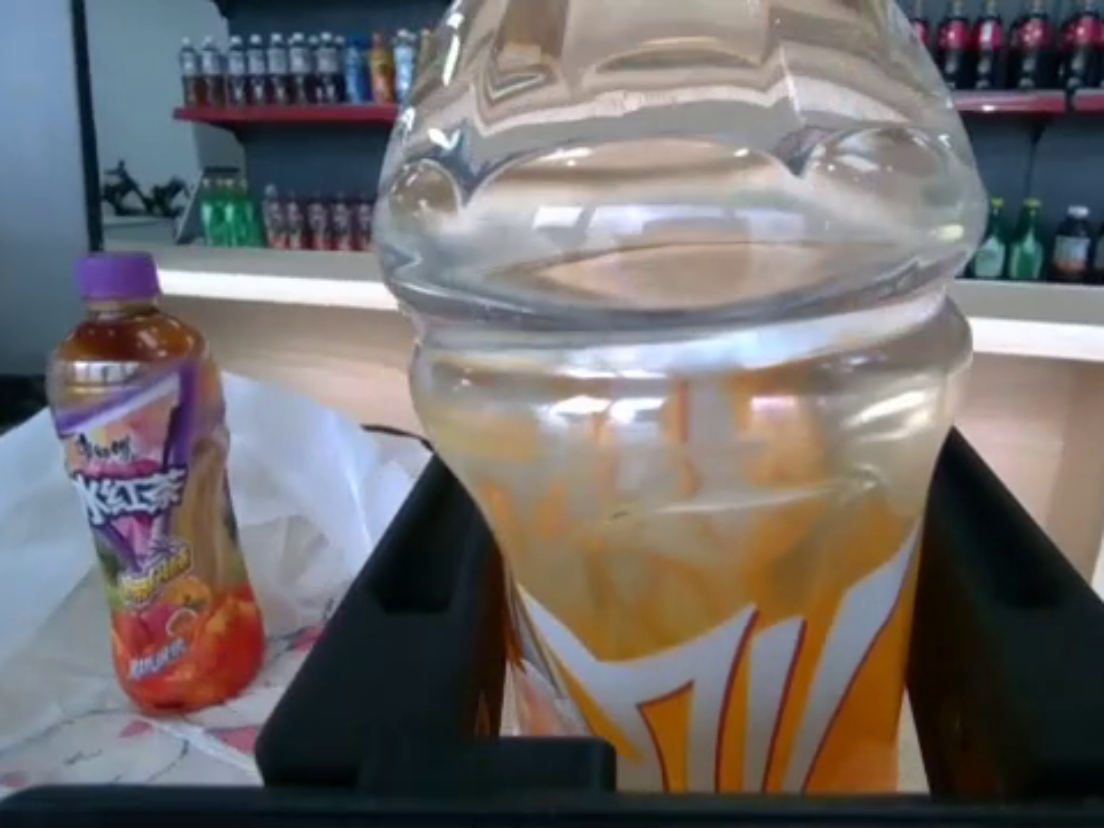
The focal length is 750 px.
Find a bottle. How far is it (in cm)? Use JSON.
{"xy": [132, 369], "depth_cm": 31.3}
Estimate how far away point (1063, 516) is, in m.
0.468
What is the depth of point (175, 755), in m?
0.337
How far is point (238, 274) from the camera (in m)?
0.553
